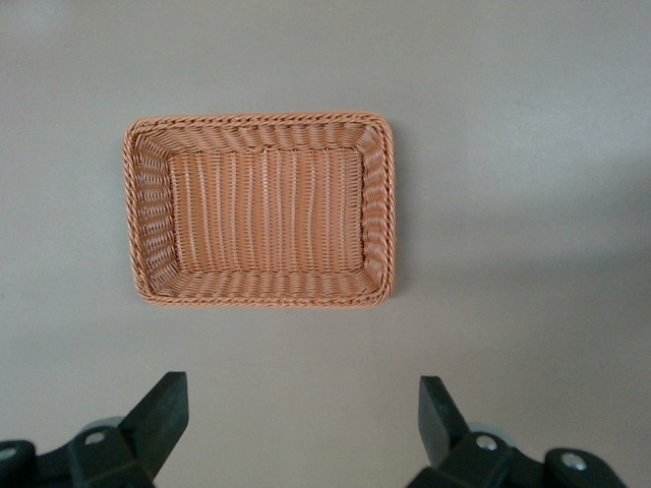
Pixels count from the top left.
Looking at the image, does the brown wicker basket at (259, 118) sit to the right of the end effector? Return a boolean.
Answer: False
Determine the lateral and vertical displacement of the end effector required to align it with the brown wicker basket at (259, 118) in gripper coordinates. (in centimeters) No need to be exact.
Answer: You'd move 8 cm left and 19 cm up.
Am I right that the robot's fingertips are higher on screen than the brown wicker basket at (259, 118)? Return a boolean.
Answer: False.
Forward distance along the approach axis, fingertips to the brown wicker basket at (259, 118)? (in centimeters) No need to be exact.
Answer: Close to 34 cm.
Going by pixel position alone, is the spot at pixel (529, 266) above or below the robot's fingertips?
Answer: In the image, the spot at pixel (529, 266) is above the robot's fingertips.
